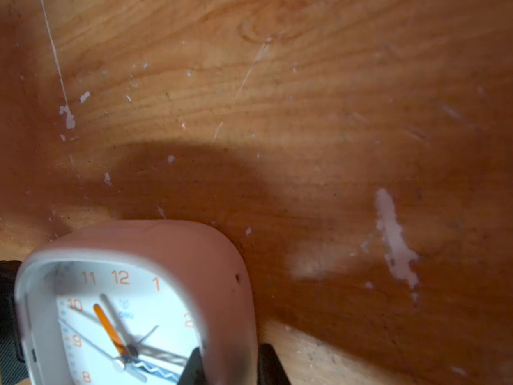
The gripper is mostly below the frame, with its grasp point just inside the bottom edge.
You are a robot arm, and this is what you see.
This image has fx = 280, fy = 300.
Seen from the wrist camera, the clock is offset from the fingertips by 2 in left.
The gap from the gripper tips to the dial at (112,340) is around 2 in.
